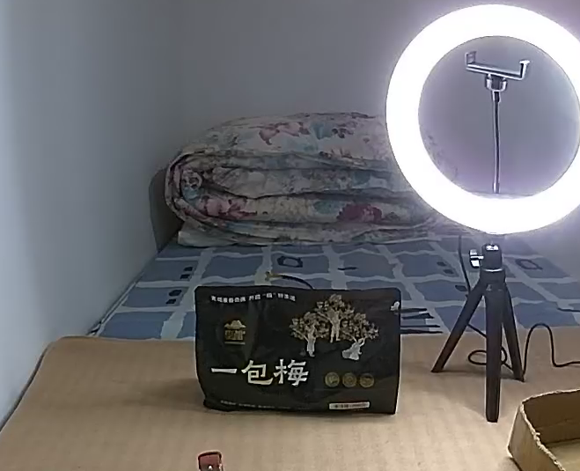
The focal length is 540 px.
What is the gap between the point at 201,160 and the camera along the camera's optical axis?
133.0 centimetres

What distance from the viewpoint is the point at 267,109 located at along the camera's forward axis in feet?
5.860

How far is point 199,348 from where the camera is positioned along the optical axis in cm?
61.4

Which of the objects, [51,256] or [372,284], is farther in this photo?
[372,284]

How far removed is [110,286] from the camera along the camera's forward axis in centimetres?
104.8

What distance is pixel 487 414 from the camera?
0.594m

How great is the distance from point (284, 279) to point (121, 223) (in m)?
0.370

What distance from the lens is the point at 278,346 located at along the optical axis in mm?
610

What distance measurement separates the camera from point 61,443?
0.540 m

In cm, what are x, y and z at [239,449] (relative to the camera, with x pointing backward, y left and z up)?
(-53.9, 5.4, -22.4)

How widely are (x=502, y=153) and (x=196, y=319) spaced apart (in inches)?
15.94

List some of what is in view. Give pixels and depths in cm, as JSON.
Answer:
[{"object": "tan blanket", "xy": [121, 430], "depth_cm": 56.8}, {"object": "black printed bag", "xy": [297, 364], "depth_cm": 60.8}, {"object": "tripod", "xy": [494, 310], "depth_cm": 61.3}]

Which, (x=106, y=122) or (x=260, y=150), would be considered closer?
(x=106, y=122)

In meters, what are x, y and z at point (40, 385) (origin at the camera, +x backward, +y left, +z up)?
(-0.663, 0.341, -0.192)

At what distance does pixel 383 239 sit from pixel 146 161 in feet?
2.106

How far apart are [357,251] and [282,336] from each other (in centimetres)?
74.1

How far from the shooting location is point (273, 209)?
1.384 meters

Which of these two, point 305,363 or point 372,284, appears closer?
point 305,363
